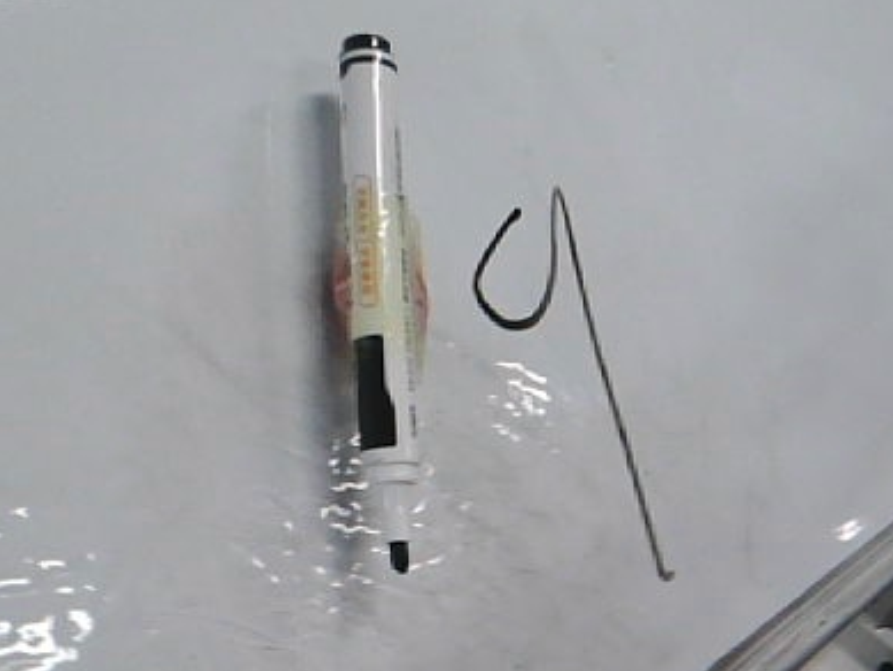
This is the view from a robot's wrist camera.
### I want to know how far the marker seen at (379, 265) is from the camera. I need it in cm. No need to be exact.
29 cm

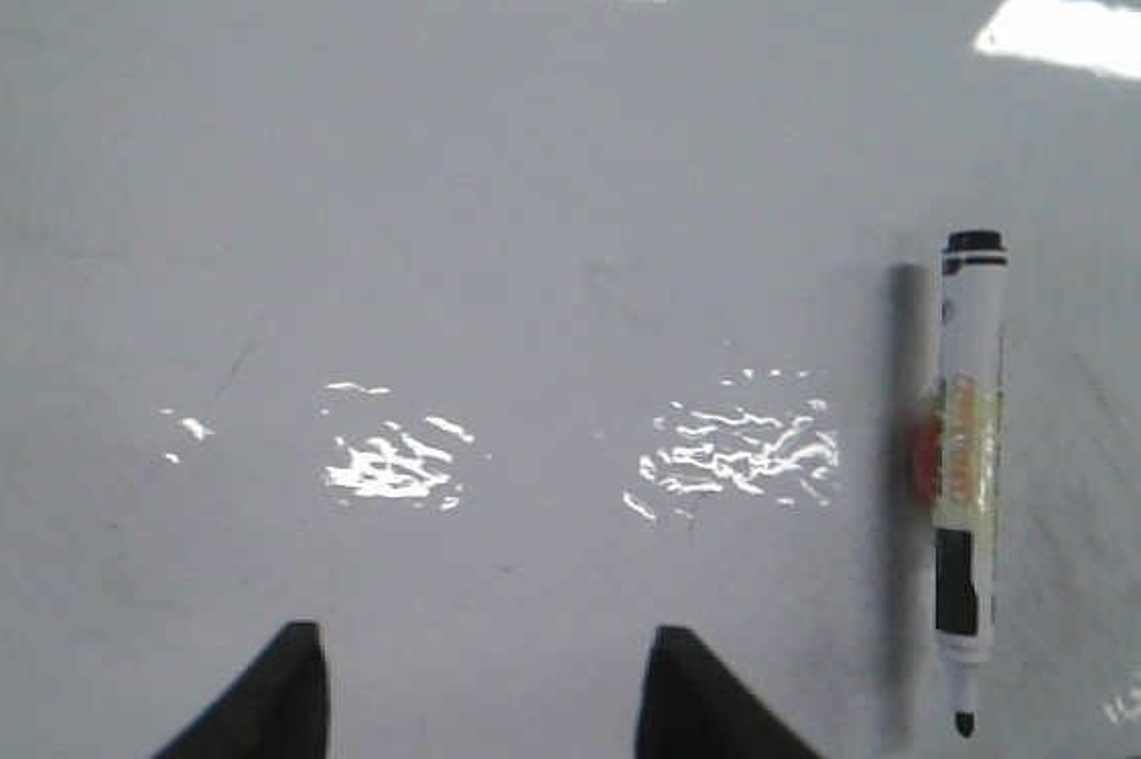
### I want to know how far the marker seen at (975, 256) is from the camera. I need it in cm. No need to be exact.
27 cm

